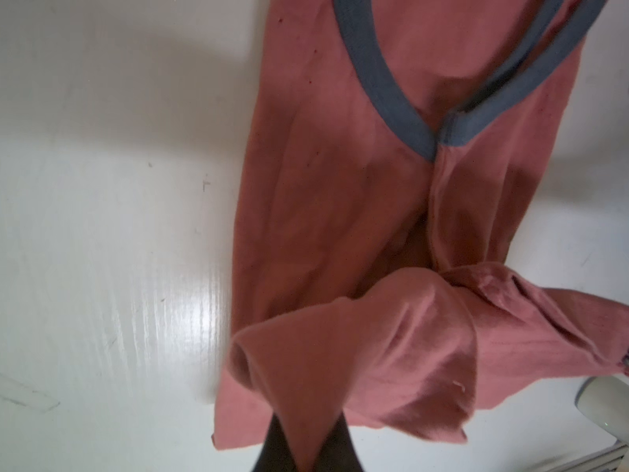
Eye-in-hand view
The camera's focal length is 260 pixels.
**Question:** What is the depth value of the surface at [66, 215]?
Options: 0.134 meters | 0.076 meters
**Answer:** 0.134 meters

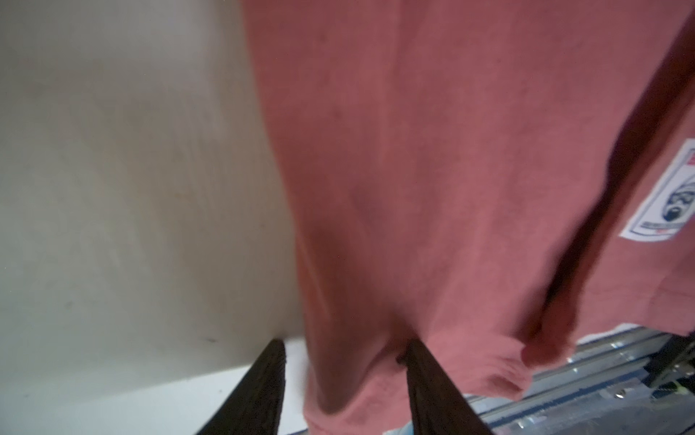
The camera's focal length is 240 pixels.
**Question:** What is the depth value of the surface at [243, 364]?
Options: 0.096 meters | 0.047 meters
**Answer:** 0.096 meters

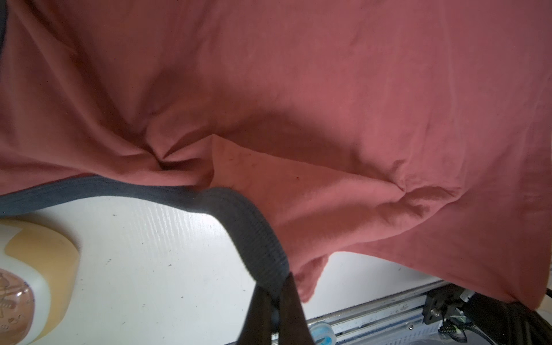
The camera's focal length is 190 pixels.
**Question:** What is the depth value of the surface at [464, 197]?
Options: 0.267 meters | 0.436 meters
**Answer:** 0.267 meters

